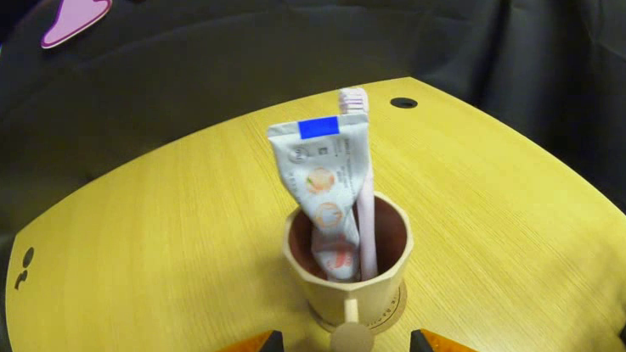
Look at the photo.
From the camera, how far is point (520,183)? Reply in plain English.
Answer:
The camera's distance to point (520,183) comes out to 297 millimetres.
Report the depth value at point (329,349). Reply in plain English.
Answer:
The depth at point (329,349) is 178 millimetres.
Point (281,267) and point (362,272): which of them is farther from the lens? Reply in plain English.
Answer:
Comparing point (281,267) with point (362,272), the object at greater depth is point (281,267).
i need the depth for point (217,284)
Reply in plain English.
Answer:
The camera sees point (217,284) at a depth of 241 millimetres.
